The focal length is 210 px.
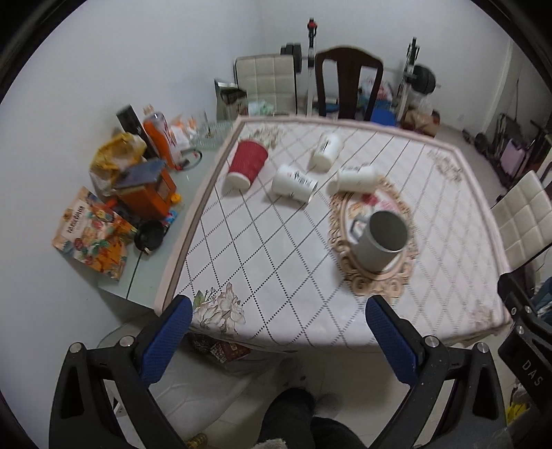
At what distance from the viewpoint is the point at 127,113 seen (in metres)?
0.39

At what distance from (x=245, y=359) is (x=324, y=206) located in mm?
506

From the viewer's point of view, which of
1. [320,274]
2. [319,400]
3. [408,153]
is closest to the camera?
[320,274]

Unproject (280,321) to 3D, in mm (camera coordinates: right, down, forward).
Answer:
(4, 156, 352)

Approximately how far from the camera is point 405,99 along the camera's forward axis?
158.0 cm

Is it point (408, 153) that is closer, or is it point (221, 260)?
point (221, 260)

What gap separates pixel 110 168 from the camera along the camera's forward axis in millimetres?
401

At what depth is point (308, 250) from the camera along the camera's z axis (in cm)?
41.9

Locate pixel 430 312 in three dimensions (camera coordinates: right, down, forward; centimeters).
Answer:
(30.7, 16.0, 32.3)

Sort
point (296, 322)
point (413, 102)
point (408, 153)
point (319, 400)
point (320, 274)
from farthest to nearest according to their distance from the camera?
1. point (413, 102)
2. point (319, 400)
3. point (408, 153)
4. point (320, 274)
5. point (296, 322)

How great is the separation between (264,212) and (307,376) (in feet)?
2.75

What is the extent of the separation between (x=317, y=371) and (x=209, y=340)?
582 millimetres

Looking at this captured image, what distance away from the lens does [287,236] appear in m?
0.44

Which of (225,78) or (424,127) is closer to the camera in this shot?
(225,78)

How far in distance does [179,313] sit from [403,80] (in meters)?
2.47

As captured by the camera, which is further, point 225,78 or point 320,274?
point 225,78

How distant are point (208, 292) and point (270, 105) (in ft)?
4.18

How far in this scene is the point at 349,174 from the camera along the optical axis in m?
0.45

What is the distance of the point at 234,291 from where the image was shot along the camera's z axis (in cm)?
38.7

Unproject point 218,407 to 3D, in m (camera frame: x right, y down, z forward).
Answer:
(-0.150, 0.443, 0.385)

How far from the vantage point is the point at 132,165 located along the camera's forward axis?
1.446ft

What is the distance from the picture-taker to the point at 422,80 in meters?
1.22

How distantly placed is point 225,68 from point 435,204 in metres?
1.30
